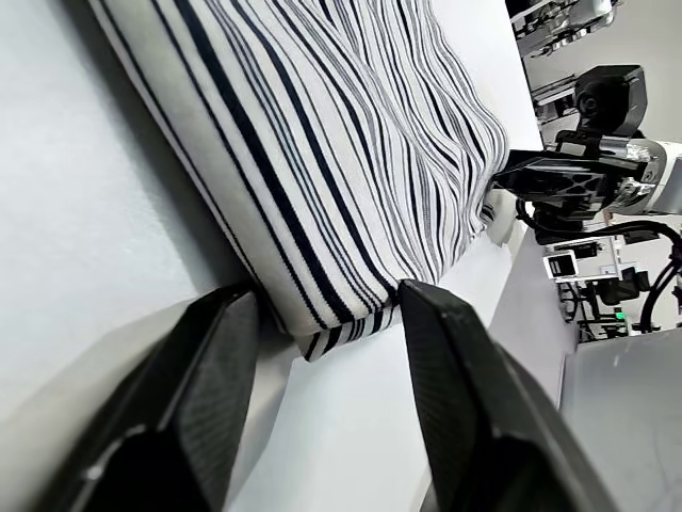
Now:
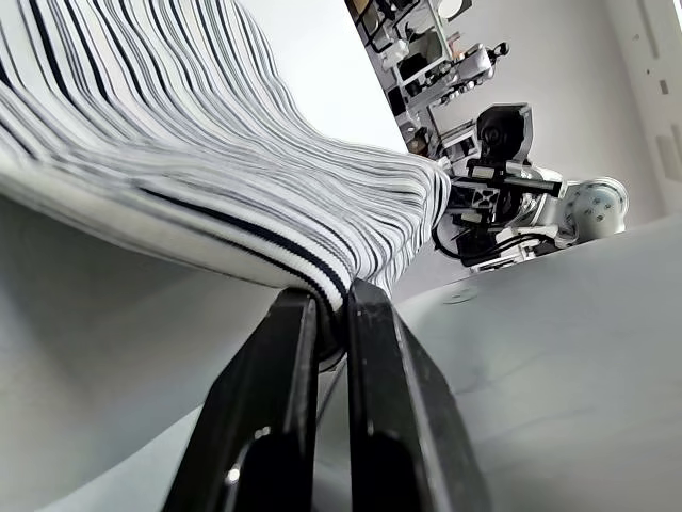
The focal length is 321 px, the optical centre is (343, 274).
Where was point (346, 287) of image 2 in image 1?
moved
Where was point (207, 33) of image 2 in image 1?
out of view
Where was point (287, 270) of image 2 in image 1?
moved
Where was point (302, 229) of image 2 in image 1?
moved
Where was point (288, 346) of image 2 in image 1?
on the gripper
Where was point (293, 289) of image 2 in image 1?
on the gripper
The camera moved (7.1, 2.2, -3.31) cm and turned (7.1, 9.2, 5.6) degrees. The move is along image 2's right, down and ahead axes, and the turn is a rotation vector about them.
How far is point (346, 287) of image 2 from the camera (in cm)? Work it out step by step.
Same point in image 1: it moved, so can't triangulate
Depth ≈ 8.2 cm
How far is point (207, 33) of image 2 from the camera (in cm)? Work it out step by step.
Same point in image 1: out of view, so can't triangulate
Depth ≈ 20.2 cm
